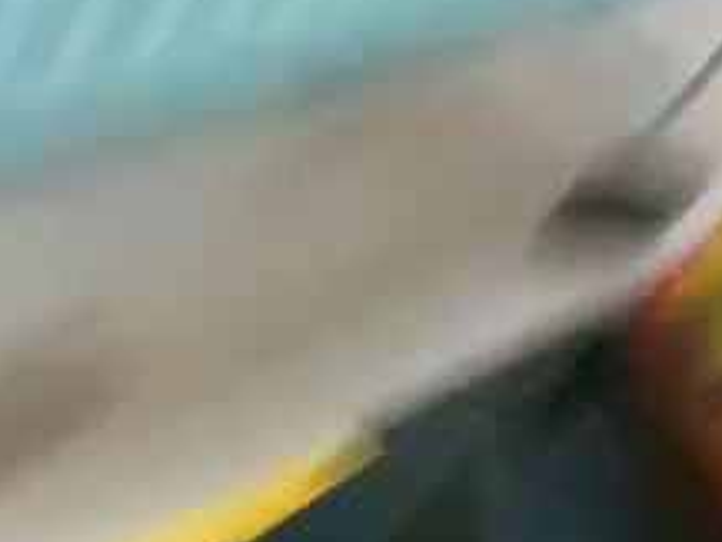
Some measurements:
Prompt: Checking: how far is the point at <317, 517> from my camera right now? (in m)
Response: Somewhere near 0.083 metres.

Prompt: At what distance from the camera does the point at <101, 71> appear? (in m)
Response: It's roughly 0.205 metres from the lens.

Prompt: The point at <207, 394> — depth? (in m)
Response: Approximately 0.331 metres.

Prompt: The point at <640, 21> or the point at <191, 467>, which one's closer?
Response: Should be the point at <191, 467>.

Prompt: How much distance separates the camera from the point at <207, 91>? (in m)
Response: I'd say 0.218 metres.

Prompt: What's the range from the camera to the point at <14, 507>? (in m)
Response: Maybe 0.303 metres.

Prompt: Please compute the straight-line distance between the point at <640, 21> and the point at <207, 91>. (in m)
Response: 0.300 metres or so.

